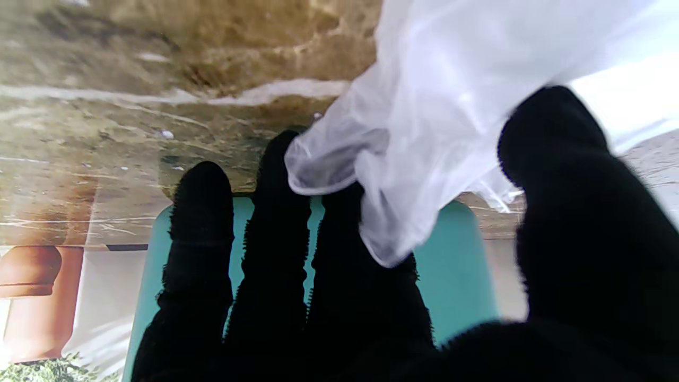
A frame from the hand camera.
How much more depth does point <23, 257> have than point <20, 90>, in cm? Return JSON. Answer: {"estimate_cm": 33.5}
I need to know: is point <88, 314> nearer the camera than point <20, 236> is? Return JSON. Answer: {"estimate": false}
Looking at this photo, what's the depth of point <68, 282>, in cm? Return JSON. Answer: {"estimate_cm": 43.0}
